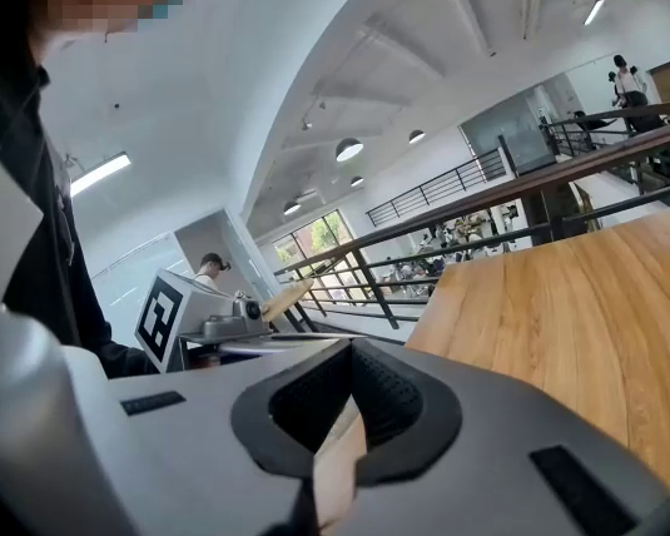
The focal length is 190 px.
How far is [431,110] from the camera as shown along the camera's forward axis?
4114 millimetres

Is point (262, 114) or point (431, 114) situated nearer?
point (262, 114)

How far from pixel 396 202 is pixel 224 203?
19.334 feet

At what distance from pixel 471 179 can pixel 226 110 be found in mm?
6332

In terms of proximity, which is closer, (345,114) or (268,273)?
(268,273)

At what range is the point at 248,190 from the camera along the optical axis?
7.394 ft

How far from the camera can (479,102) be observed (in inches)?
124.05

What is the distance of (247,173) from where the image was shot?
2.024m

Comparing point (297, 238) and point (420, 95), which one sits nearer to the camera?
point (420, 95)

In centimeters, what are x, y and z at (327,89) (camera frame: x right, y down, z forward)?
(-22.0, -332.7, 269.5)

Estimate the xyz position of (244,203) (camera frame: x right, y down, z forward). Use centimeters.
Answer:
(-134.0, -92.3, 258.1)

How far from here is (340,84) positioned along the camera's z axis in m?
2.681

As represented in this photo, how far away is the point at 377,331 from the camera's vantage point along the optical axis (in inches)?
68.11

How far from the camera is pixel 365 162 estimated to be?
19.871ft

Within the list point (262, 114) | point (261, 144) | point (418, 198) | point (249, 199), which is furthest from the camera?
point (418, 198)

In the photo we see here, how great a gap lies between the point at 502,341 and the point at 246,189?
278.1 centimetres

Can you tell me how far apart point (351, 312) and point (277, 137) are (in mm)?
1970

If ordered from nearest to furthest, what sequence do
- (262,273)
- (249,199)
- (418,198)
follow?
(249,199) → (262,273) → (418,198)

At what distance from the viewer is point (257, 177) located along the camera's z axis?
2.014 meters

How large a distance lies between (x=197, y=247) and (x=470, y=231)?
859.2cm

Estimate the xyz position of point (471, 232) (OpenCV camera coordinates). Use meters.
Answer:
(5.454, -1.356, 6.387)

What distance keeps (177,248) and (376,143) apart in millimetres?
6000

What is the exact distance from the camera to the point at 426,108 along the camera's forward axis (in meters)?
4.141
